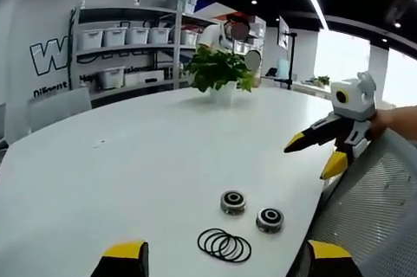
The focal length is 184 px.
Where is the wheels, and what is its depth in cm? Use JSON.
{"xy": [233, 203], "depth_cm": 28.7}
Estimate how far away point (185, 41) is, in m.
2.279
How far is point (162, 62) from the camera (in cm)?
256.1
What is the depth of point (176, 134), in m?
0.551
